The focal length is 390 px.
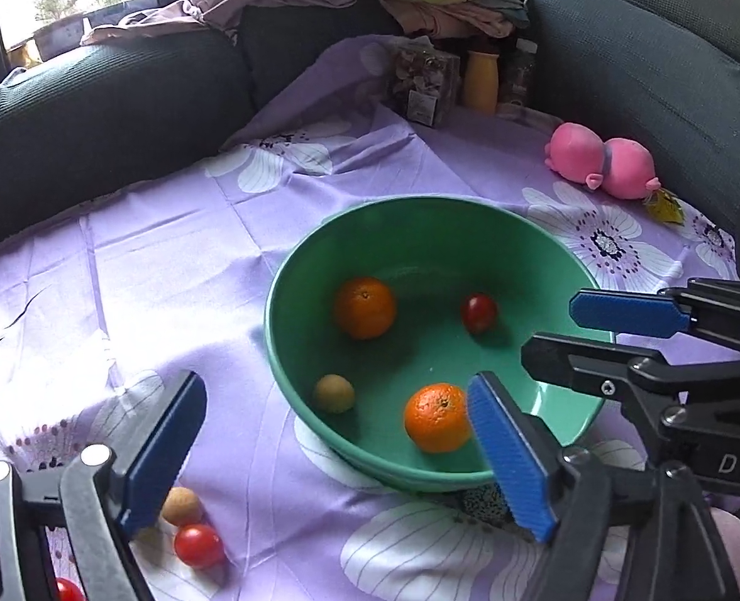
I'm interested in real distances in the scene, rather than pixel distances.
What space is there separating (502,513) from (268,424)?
146mm

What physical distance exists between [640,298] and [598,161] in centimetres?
39.8

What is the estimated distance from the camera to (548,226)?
375mm

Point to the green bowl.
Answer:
(559, 246)

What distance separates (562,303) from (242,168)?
382 mm

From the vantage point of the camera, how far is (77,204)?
40.0 cm

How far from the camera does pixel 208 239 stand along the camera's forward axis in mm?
347

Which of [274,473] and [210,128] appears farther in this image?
[210,128]

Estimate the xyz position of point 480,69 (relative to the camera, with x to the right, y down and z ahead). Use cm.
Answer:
(20.3, -40.2, 57.4)

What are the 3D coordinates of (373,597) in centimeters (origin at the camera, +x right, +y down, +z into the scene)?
(0.5, 14.8, 15.0)

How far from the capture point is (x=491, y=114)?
609 mm

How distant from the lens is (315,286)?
0.252 m

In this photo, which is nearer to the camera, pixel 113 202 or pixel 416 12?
pixel 113 202

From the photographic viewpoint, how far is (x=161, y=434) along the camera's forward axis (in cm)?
8.0

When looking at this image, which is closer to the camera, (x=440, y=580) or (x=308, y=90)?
(x=440, y=580)

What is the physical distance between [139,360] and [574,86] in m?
0.745

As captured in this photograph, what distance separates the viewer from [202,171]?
43.6 cm

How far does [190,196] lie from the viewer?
15.66 inches

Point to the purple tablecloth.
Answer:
(276,253)
